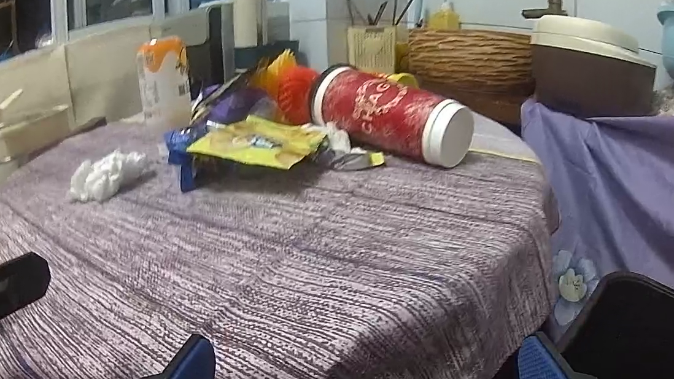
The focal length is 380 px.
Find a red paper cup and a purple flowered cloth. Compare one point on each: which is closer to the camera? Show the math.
Red paper cup: pixel (401, 119), depth ~ 34.4 cm
Purple flowered cloth: pixel (639, 210), depth ~ 50.1 cm
Depths: 34.4 < 50.1
Closer to the camera: red paper cup
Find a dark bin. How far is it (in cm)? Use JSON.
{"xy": [653, 343], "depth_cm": 43.1}
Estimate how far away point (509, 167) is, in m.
0.36
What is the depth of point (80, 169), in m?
0.29
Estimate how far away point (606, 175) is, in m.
0.55
